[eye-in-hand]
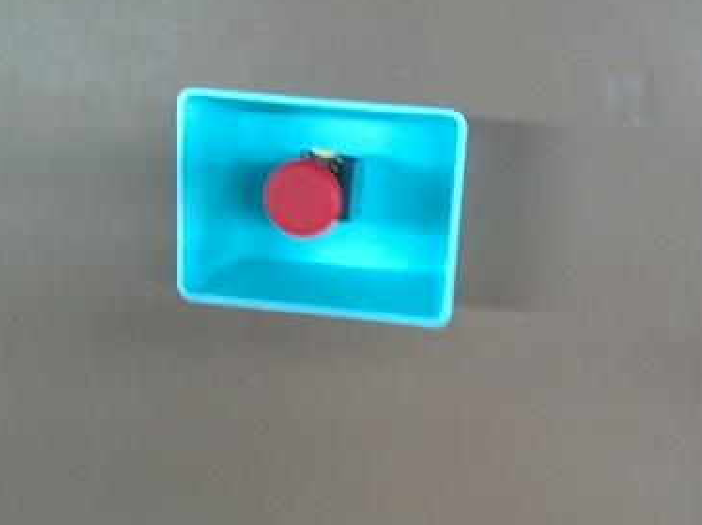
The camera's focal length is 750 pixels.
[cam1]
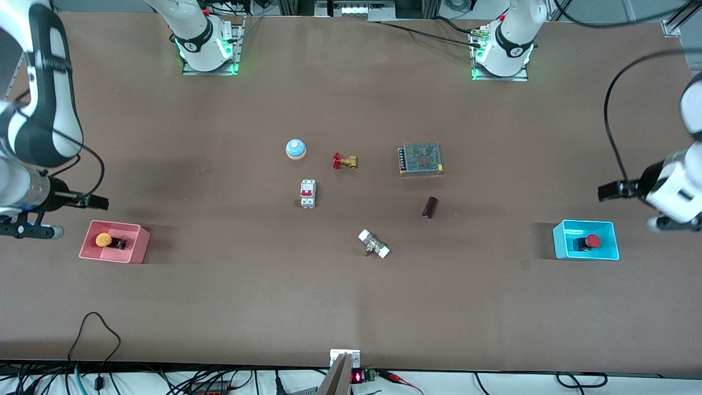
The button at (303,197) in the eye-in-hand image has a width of 4 cm.
